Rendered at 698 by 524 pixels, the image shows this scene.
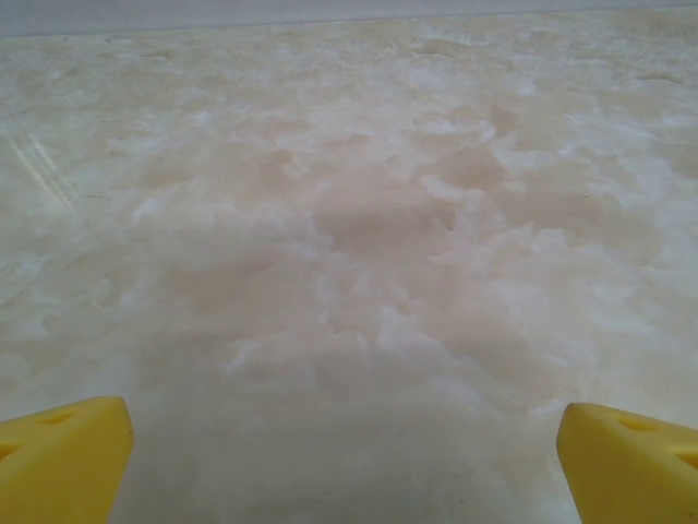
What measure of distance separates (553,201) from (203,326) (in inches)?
7.26

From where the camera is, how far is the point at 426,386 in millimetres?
162

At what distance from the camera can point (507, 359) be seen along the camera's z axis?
16.9 cm

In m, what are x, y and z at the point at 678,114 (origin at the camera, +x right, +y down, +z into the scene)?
(0.215, -0.097, 0.271)

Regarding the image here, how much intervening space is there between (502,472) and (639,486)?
8.1 centimetres

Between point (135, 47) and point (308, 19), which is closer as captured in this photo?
point (135, 47)

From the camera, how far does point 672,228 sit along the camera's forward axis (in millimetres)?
210

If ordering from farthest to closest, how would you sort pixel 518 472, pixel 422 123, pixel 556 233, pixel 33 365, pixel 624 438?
pixel 422 123 → pixel 556 233 → pixel 33 365 → pixel 518 472 → pixel 624 438

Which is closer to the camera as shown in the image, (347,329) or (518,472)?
(518,472)

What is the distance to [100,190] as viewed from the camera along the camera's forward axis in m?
0.23

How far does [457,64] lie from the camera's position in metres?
0.31

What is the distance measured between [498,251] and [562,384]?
6.7 cm

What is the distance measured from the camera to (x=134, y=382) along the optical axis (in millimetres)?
165

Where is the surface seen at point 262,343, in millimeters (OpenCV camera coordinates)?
(-32, 32, 175)

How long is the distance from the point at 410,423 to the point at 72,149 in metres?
0.25

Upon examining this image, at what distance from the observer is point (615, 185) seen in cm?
23.1

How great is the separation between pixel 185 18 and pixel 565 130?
336 mm

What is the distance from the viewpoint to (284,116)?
276 millimetres

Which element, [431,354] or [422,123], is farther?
[422,123]

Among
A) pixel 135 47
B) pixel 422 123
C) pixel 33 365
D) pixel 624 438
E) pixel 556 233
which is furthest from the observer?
pixel 135 47

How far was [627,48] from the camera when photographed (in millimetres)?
325

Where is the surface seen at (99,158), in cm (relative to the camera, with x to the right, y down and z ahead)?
(-14.3, -6.3, 25.2)

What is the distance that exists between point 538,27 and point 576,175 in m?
0.19
